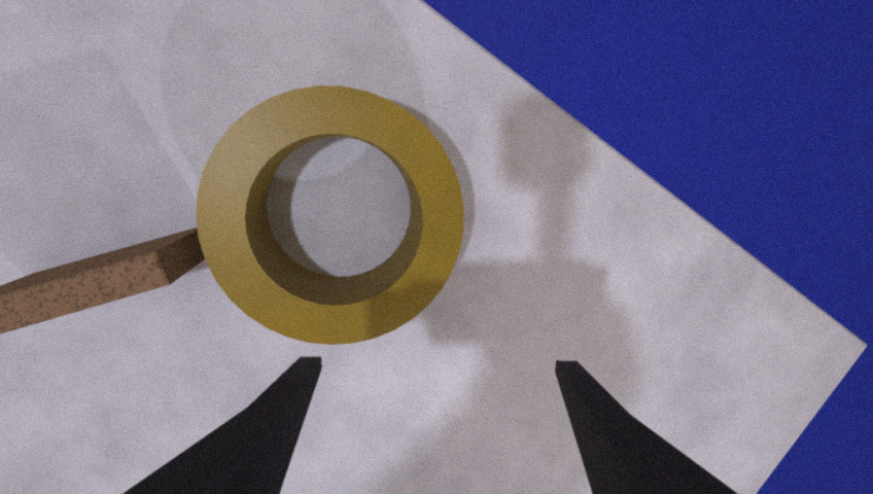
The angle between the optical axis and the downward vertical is 16 deg.
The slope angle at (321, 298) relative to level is 89 deg.
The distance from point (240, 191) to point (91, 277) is 6.1 centimetres.
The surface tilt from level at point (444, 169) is 0 deg.
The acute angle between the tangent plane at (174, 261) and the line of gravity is 0 deg.
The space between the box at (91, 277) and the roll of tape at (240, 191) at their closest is 0.8 centimetres.
